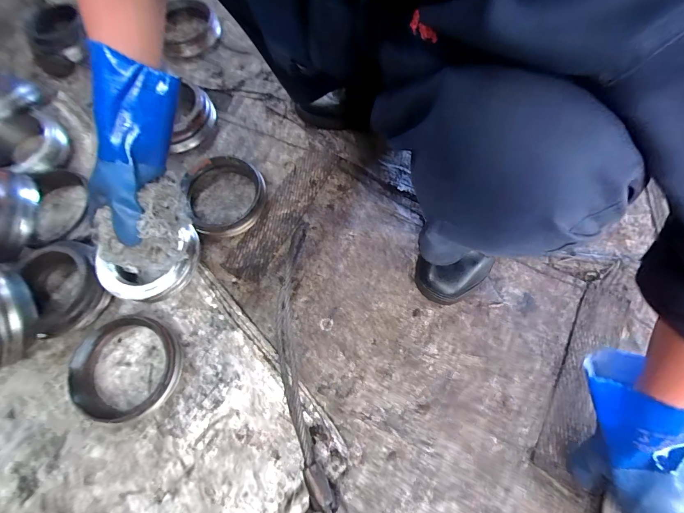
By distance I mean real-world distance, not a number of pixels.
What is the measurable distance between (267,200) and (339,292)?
0.22 m

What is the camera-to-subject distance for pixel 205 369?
508 mm

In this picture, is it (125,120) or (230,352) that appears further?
(230,352)

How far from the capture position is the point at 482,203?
0.18m

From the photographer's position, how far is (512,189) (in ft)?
0.57

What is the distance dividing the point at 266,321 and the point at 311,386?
12.6 centimetres

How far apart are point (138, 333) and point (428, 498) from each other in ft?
1.66

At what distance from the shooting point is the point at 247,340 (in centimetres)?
52.4

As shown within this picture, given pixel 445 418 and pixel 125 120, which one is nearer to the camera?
pixel 125 120

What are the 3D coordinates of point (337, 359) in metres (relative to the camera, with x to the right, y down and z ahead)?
(-0.007, 0.164, 0.517)

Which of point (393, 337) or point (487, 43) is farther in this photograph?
point (393, 337)

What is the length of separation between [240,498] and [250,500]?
0.01 meters

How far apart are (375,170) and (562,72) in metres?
0.49

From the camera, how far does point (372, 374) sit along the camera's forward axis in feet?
1.66

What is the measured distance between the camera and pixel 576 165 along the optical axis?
0.16 m

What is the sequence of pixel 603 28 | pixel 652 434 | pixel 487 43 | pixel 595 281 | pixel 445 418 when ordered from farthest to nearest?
pixel 595 281 → pixel 445 418 → pixel 652 434 → pixel 487 43 → pixel 603 28

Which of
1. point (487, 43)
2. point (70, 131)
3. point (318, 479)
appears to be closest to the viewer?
point (487, 43)

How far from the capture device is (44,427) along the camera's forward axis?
49.5 cm

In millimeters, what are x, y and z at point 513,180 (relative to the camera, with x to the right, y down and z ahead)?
(90, -40, 171)

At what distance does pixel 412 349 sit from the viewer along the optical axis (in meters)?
0.52

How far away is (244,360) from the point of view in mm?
516

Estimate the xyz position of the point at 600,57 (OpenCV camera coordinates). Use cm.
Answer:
(10.6, -8.2, 13.4)

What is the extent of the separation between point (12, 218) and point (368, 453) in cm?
67.5
